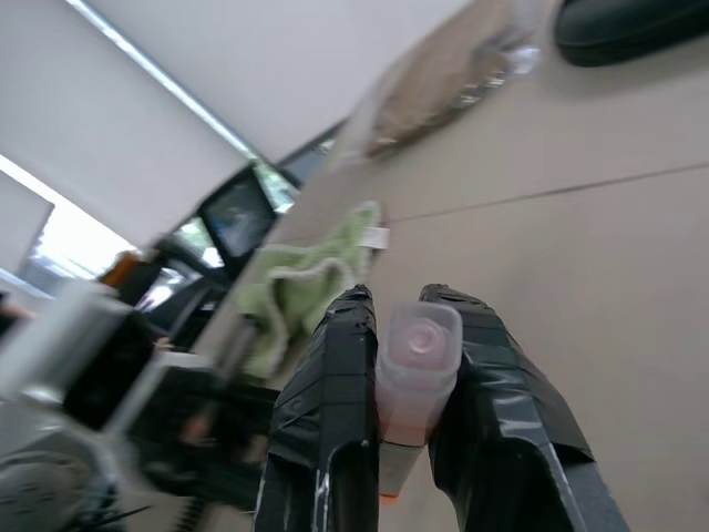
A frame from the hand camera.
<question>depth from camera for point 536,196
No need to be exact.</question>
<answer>~29 cm.</answer>
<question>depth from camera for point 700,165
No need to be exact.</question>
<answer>~21 cm.</answer>
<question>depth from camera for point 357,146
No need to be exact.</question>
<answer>~55 cm.</answer>
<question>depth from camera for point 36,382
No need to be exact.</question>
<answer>~14 cm.</answer>
